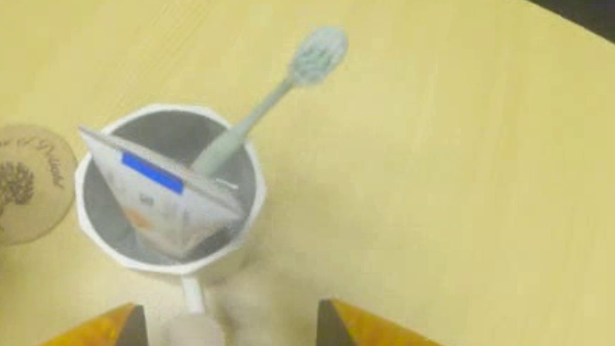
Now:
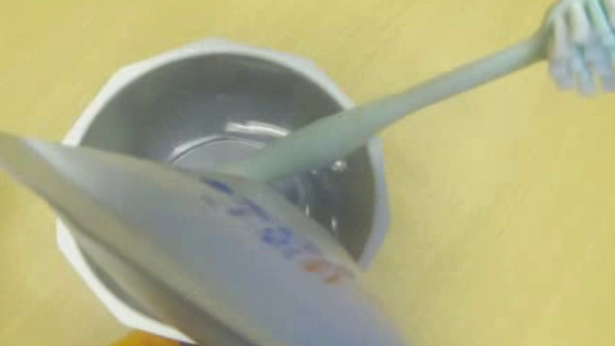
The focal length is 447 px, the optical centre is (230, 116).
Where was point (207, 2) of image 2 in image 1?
[43, 59]
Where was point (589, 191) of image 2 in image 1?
[387, 143]
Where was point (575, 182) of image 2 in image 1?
[369, 138]
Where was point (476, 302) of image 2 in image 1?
[289, 251]
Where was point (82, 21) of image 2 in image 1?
out of view
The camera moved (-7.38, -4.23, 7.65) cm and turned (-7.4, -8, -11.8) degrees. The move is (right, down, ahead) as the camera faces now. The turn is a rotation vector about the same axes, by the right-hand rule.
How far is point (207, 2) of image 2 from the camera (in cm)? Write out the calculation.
Same point in image 1: (43, 59)
Lens distortion: too large to triangulate
Estimated depth ≈ 28.0 cm
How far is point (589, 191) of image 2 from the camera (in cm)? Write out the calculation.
Same point in image 1: (387, 143)
Lens distortion: too large to triangulate
Estimated depth ≈ 20.6 cm
